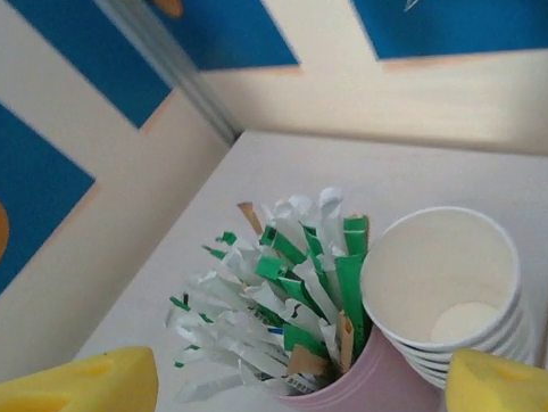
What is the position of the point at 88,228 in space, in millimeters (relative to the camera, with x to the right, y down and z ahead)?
(-301, 36, 737)

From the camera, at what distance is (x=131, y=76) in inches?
29.34

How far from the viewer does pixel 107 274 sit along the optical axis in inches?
30.36

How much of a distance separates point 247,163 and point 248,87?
126 millimetres

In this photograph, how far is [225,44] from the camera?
2.201ft

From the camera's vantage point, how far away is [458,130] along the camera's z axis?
53.6cm

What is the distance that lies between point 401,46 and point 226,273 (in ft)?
1.085

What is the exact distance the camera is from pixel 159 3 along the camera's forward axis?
678mm

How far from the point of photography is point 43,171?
2.223ft

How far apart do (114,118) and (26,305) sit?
318 mm

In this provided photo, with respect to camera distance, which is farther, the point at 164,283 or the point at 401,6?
the point at 164,283

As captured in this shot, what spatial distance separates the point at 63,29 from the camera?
0.665 meters

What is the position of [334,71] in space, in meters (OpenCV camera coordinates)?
(0.079, -0.175, 0.579)

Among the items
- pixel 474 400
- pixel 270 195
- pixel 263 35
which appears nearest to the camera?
pixel 474 400

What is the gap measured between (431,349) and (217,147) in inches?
28.05

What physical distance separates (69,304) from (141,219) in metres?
0.179

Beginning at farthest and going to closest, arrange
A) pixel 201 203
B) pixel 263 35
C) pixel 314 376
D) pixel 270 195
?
pixel 201 203 → pixel 270 195 → pixel 263 35 → pixel 314 376

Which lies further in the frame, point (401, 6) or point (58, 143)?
point (58, 143)

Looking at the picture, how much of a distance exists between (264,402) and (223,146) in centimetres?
54.1

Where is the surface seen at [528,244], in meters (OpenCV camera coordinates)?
(0.248, 0.037, 0.422)

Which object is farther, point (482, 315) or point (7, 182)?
point (7, 182)

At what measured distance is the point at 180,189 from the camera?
0.843 meters

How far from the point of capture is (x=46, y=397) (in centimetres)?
7.4
